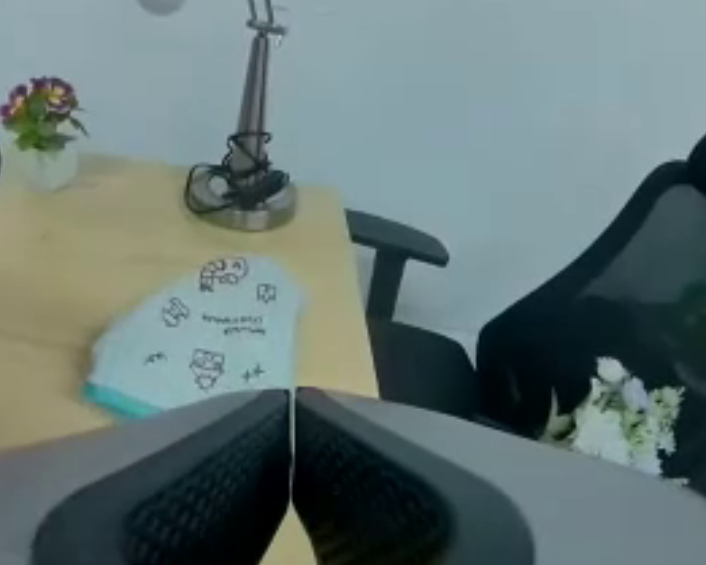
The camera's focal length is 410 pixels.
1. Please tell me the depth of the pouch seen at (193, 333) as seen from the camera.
29.3cm
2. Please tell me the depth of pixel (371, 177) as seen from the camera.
86.5cm
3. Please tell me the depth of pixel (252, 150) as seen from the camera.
49.0cm
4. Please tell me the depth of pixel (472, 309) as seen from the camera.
117.9cm
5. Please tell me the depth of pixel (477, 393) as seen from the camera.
78.8cm
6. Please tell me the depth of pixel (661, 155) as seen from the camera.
97.8cm
